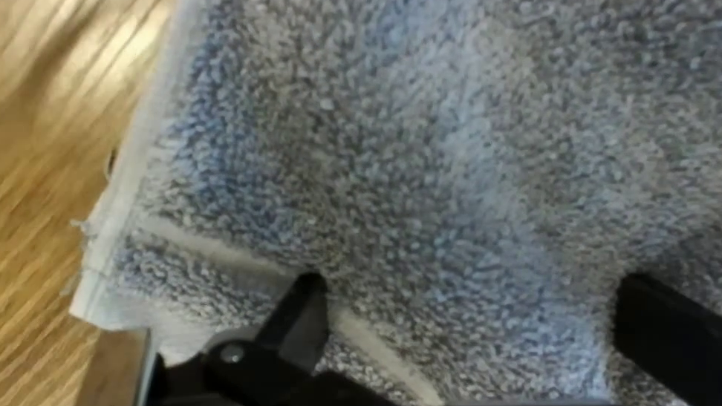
Of point (x=334, y=39) and point (x=356, y=245), the lower depth value goes to point (x=334, y=39).
The depth of point (x=106, y=396) is 4 in.
Along the camera's viewing axis, point (x=293, y=260) is 6 in out.
As the crow flies, point (x=236, y=241) to point (x=418, y=174) is 2 in.
Point (x=418, y=174) is at a depth of 5 in.
The image puts point (x=145, y=289) at a depth of 6 in.
